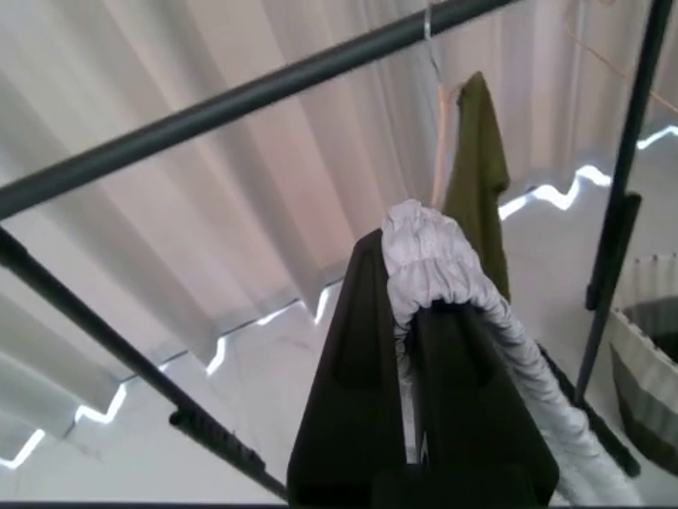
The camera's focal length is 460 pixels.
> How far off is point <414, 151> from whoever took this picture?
Roughly 1386 mm.
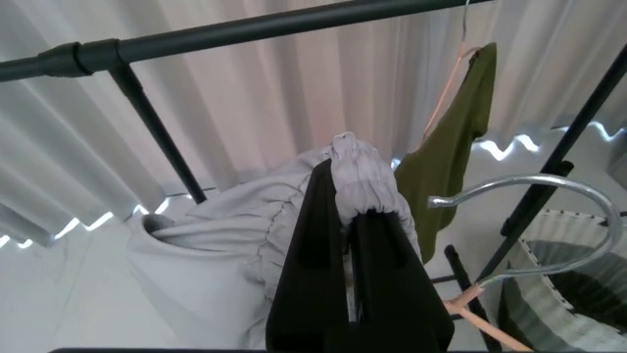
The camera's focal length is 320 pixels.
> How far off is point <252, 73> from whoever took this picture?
Roughly 1210 mm.
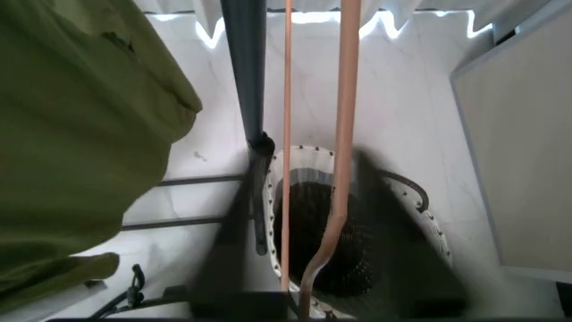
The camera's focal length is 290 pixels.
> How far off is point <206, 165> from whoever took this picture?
Roughly 1067 mm.
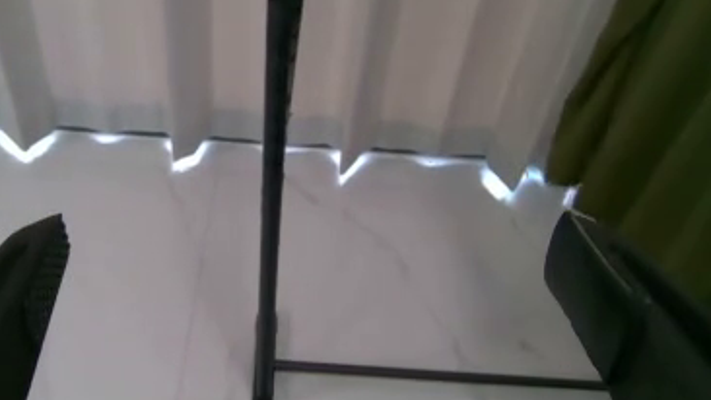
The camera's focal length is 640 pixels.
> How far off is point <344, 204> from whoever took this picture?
Roughly 1552 mm.
